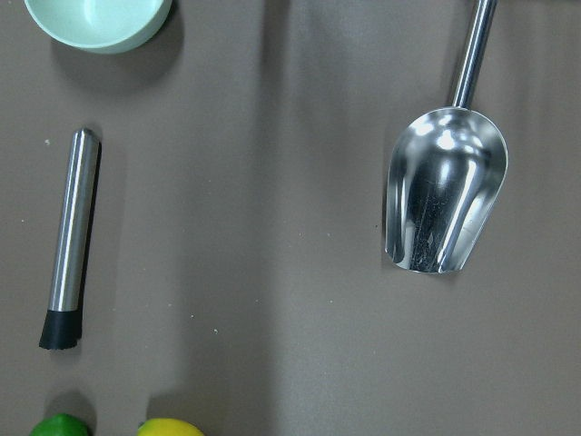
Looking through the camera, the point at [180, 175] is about 40.7 cm away.
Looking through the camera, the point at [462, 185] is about 36.2 cm away.
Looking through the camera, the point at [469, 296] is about 38.7 cm away.
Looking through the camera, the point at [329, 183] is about 39.8 cm away.
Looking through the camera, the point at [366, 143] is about 39.7 cm away.
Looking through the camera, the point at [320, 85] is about 40.1 cm away.
